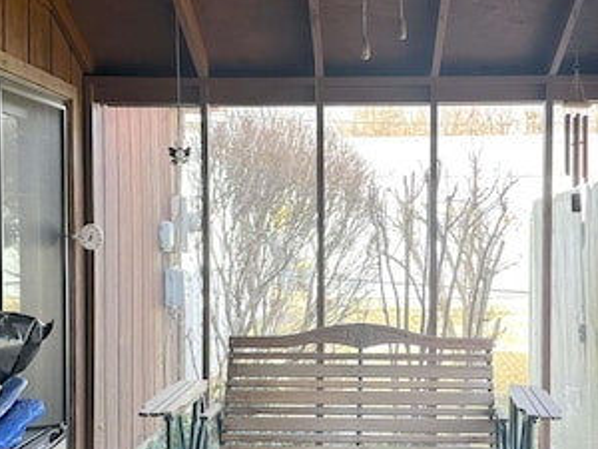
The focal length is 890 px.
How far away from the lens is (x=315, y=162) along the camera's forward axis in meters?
4.61

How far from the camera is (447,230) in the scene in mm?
4529

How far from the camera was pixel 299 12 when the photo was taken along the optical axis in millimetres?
4329

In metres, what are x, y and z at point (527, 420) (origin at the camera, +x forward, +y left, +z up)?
(3.47, -0.91, -0.78)

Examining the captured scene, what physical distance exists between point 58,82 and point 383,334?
6.25 feet

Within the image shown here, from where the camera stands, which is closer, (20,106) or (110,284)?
(20,106)

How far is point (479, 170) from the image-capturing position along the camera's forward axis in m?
4.55

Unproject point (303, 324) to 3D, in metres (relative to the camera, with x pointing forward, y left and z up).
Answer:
(4.58, -0.03, -0.51)

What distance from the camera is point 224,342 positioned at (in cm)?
461

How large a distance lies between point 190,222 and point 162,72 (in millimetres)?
772

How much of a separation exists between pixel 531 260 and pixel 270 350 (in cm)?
143

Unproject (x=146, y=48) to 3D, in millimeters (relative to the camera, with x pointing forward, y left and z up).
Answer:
(4573, 750, 868)

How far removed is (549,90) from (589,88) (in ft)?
0.66

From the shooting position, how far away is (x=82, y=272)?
455 cm

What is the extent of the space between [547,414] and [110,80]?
2703 mm

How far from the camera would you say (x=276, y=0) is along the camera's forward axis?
4262mm

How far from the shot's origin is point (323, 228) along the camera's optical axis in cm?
456

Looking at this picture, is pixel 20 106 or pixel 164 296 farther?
pixel 164 296

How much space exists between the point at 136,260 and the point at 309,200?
103cm

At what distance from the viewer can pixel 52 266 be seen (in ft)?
14.2
